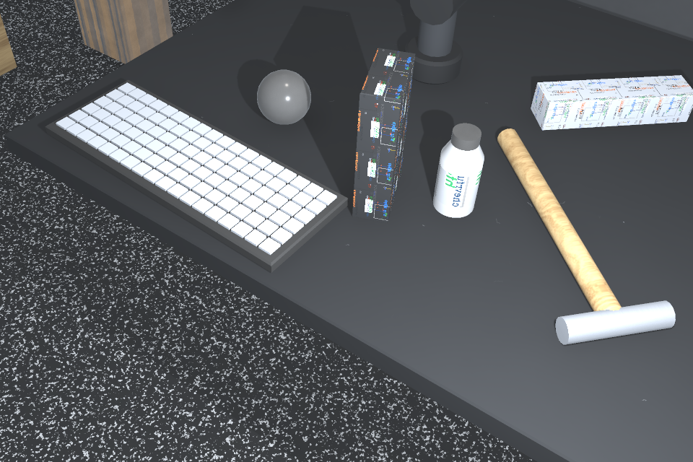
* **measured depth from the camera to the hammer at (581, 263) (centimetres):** 75.5
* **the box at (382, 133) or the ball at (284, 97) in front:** box
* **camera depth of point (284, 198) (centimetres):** 81.7
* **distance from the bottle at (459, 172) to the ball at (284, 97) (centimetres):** 24.0
